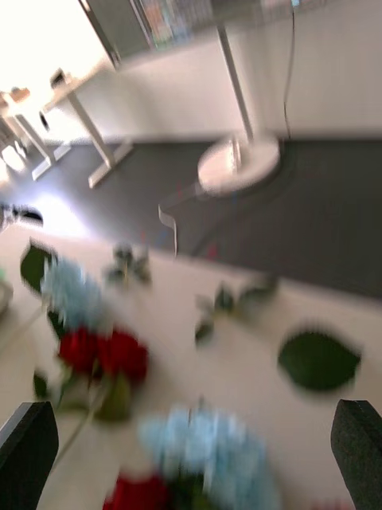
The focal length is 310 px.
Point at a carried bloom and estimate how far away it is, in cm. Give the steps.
Pixel: (153, 492)
Endpoints: (113, 492), (168, 492)
Size in pixels = 168 − 113 = 55 px
Physical size ≈ 6.1 cm
Distance from the camera = focal length × physical size / size in pixels = 310 × 6.1 / 55 = 34.4 cm
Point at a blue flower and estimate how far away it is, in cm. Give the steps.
Pixel: (75, 298)
Endpoints: (45, 260), (98, 326)
Size in pixels = √((98 − 45)² + (326 − 260)²) = 85 px
Physical size ≈ 15.8 cm
Distance from the camera = focal length × physical size / size in pixels = 310 × 15.8 / 85 = 57.6 cm
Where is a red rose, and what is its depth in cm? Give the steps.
Pixel: (123, 353)
Endpoints: (98, 347), (146, 362)
Size in pixels = √((146 − 98)² + (362 − 347)²) = 50 px
Physical size ≈ 7.6 cm
Distance from the camera = focal length × physical size / size in pixels = 310 × 7.6 / 50 = 47.1 cm
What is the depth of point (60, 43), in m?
2.417
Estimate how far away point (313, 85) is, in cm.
173.5
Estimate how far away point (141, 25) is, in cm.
160.4
